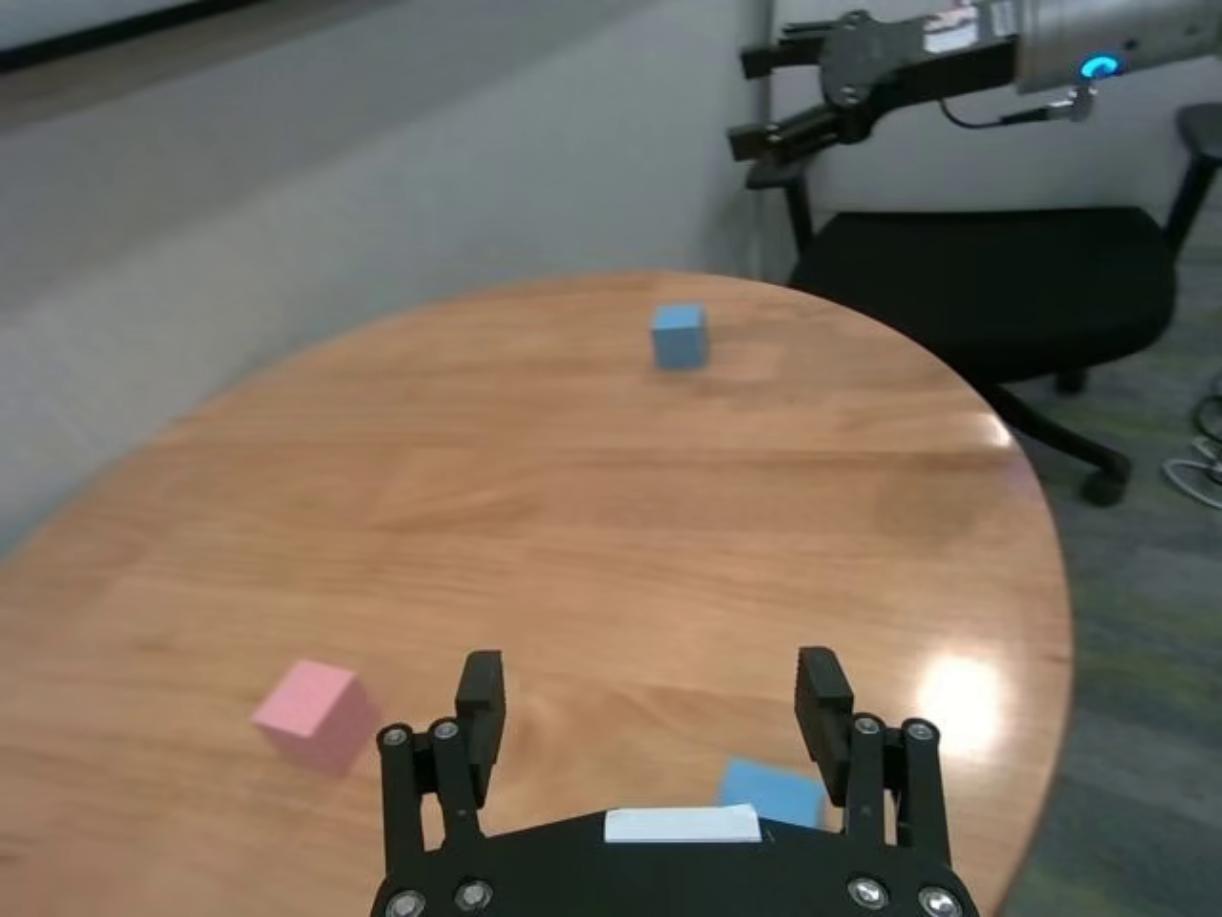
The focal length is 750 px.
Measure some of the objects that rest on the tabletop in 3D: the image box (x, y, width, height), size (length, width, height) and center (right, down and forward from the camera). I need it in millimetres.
1. pink cube: [252, 661, 128, 113], [32, 30, 31], [-115, 106, 294] mm

